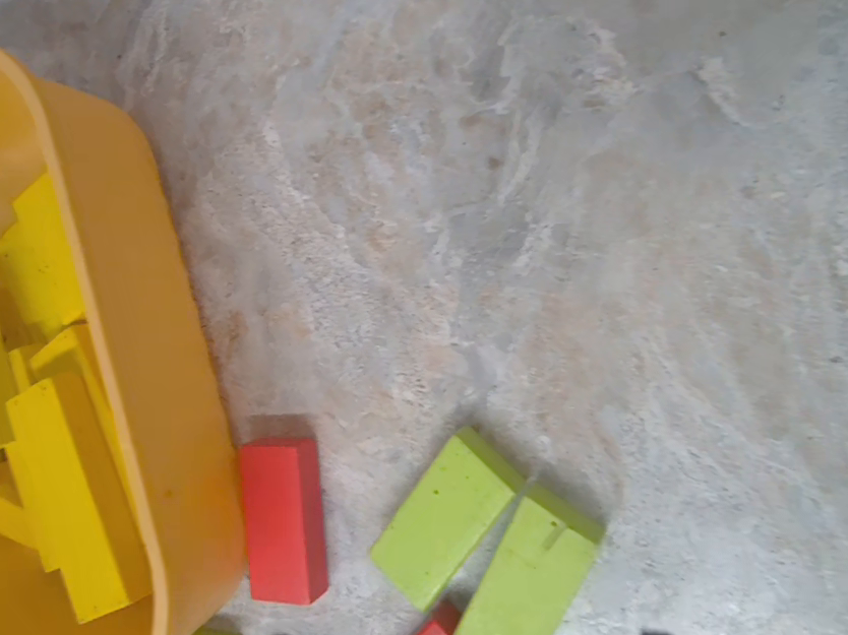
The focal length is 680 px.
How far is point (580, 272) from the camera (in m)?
0.246
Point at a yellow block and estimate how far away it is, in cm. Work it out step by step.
Pixel: (85, 523)
Opposite edges: (33, 384), (115, 609)
Size in the image = sqrt((115 - 33)^2 + (609 - 384)^2) = 239 px
Real size ≈ 9.0 cm
Distance from the camera = focal length * real size / size in the image = 680 * 9.0 / 239 = 25.6 cm
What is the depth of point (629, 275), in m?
0.240
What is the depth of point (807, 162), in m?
0.218
